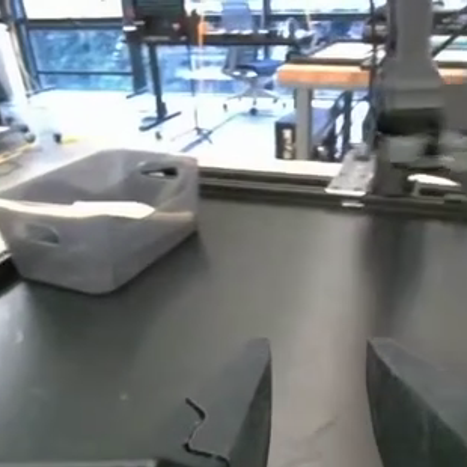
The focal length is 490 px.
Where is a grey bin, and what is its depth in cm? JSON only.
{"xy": [91, 220], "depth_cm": 43.3}
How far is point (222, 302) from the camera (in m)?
0.448
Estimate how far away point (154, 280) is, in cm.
48.4
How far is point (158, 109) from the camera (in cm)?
428.9
